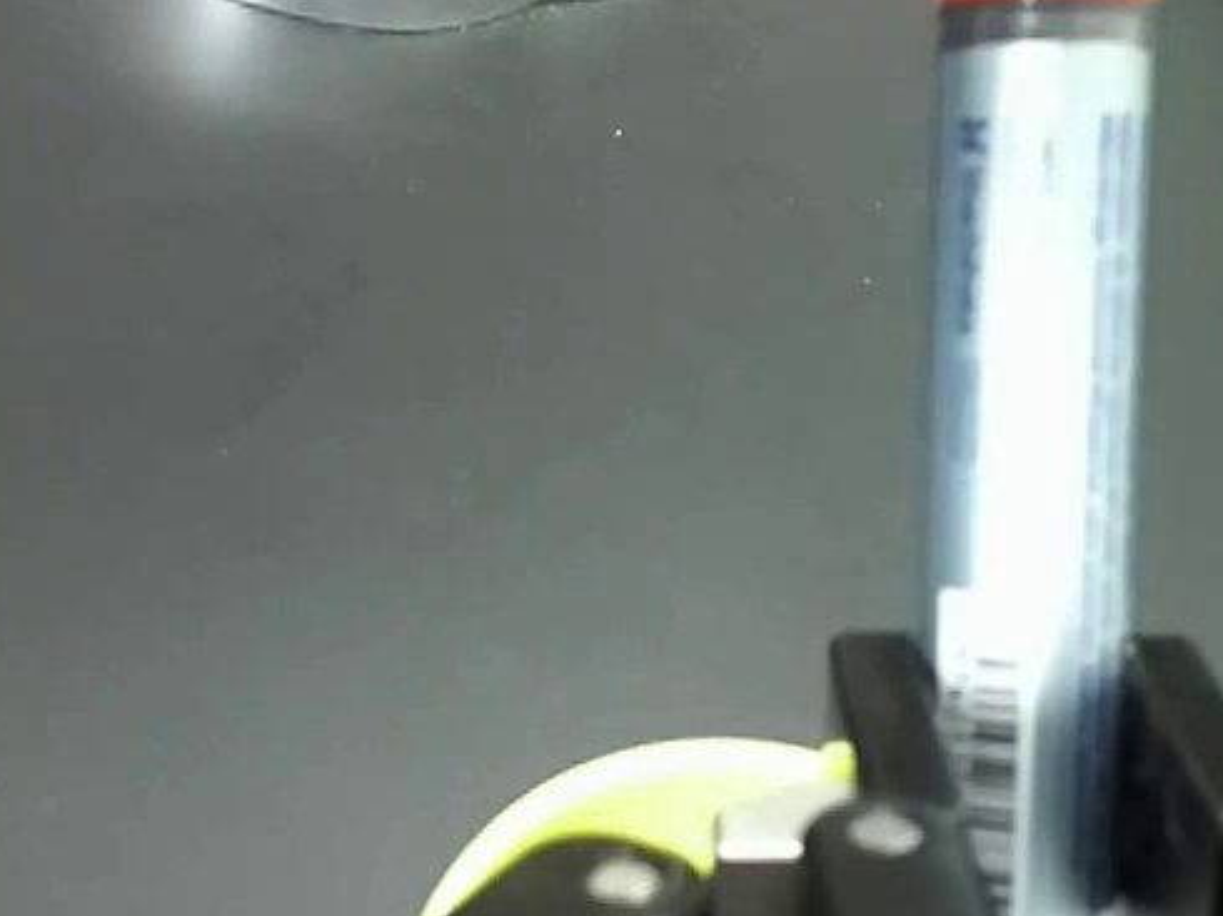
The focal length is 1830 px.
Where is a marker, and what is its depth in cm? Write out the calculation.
Location: (1047, 690)
Opposite edges: (935, 323), (1137, 331)
Apparent size = √((1137 - 935)² + (331 - 323)²) = 202 px
Real size ≈ 1.7 cm
Distance = focal length × real size / apparent size = 1830 × 1.7 / 202 = 15.4 cm
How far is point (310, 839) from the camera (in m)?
0.299
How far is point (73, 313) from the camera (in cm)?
36.2
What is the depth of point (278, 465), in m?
0.354
